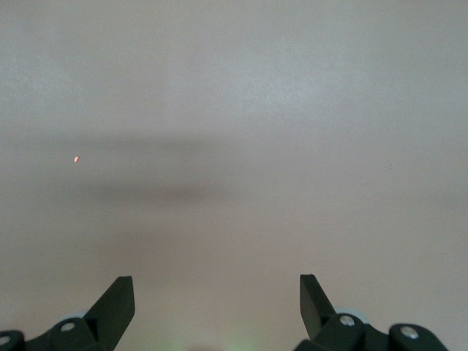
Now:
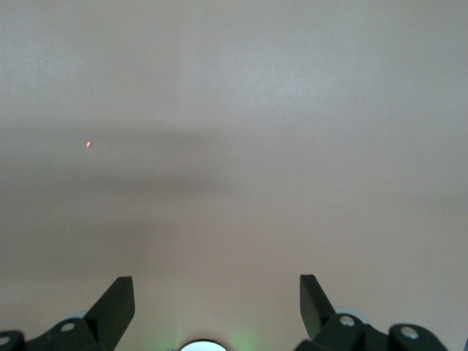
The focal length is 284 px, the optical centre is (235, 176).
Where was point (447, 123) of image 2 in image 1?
[439, 126]
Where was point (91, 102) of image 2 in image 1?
[77, 116]
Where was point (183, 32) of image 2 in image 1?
[168, 44]
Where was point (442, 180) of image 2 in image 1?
[436, 183]
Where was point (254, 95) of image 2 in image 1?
[242, 104]
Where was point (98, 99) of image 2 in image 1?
[84, 114]
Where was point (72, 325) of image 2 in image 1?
on the gripper
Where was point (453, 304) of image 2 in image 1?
[456, 310]
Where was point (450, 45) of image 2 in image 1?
[437, 48]
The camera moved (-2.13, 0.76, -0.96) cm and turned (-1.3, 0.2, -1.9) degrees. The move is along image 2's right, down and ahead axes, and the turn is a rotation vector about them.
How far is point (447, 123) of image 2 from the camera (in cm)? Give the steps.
Match in image 1: (439, 126)
Lens distortion: small
With the camera's turn undone = (439, 126) rotated by (1.3, -0.2, 1.9) degrees = (440, 126)
Disparity in x = 440 - 447 = -7 px, too small to triangulate
Depth ≈ 58.2 cm
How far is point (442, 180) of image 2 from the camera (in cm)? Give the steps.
Match in image 1: (436, 183)
Lens distortion: small
With the camera's turn undone = (436, 183) rotated by (1.3, -0.2, 1.9) degrees = (434, 183)
Disparity in x = 434 - 442 = -8 px, too small to triangulate
Depth ≈ 61.3 cm
